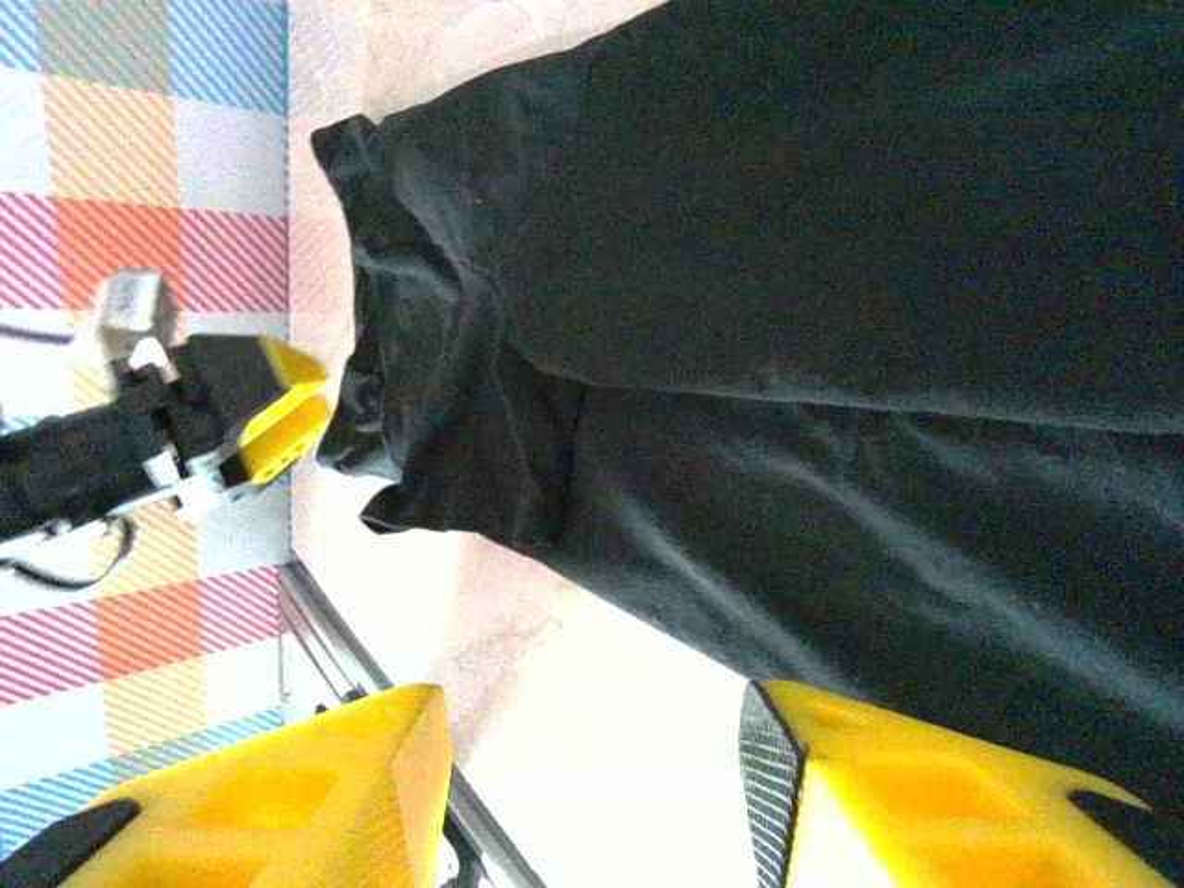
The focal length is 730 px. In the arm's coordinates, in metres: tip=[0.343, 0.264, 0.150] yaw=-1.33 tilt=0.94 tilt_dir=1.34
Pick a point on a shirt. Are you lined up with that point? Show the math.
Shirt: at (833, 278)
Where the gripper would land if it went straight down: (1012, 559)
Offset right in the picture ≈ -0.049 m
Offset up in the picture ≈ 0.073 m
Picture right, in the arm's axes = (cos(yaw), sin(yaw)) = (cos(-1.33), sin(-1.33)) = (0.238, -0.971)
Picture up, in the arm's axes = (-sin(yaw), cos(yaw)) = (0.971, 0.238)
Move = offset right · picture right + offset up · picture up = -0.049 · (0.238, -0.971) + 0.073 · (0.971, 0.238) = (0.059, 0.065) m
Goal = tip + move = (0.343, 0.264) + (0.059, 0.065) = (0.402, 0.329) m
Distance to move = √(0.059² + 0.065²) = 0.088 m
Lined up (within 0.02 m)? 0.088 ≥ 0.02, so no
